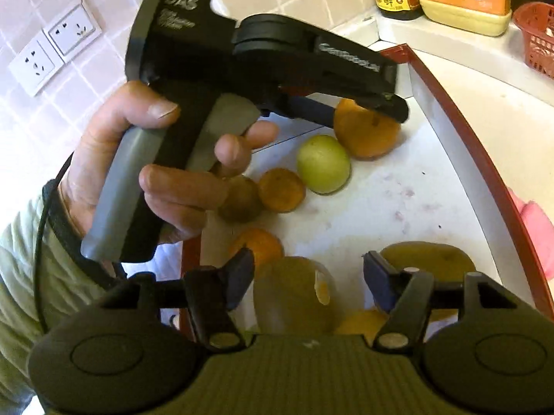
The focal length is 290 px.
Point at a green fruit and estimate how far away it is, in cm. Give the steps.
Position in the image: (322, 161)
Edges: (306, 140), (339, 188)
Size in pixels = √((339 − 306)² + (188 − 140)²) = 58 px
True size ≈ 4.8 cm
Depth = focal length × true size / size in pixels = 290 × 4.8 / 58 = 24.0 cm
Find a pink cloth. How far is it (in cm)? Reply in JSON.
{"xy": [545, 240], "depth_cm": 16.7}
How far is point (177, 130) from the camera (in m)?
0.134
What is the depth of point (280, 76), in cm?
14.1
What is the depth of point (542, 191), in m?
0.224
